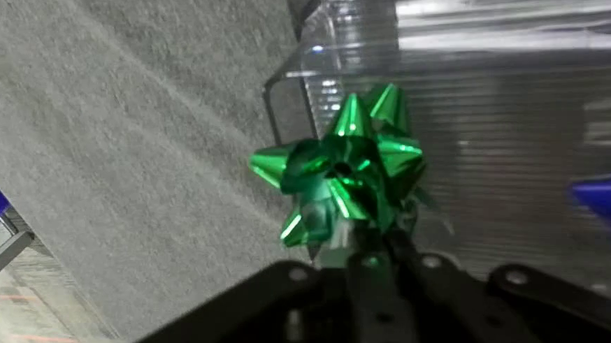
Of the green ribbon bow seen at x=352, y=169 and the surface at x=411, y=83, the one farther from the camera is the surface at x=411, y=83.
The range from the camera to the surface at x=225, y=175 is 294 millimeters.
Checking the surface at x=449, y=33 against the surface at x=212, y=49, the one with less depth is the surface at x=449, y=33.
Between the surface at x=45, y=217 and the surface at x=514, y=5, the more distant from the lens is the surface at x=45, y=217.
The depth of the surface at x=180, y=126 is 284 millimeters.
The surface at x=212, y=49 and the green ribbon bow seen at x=352, y=169 sit about 121 millimeters from each other.
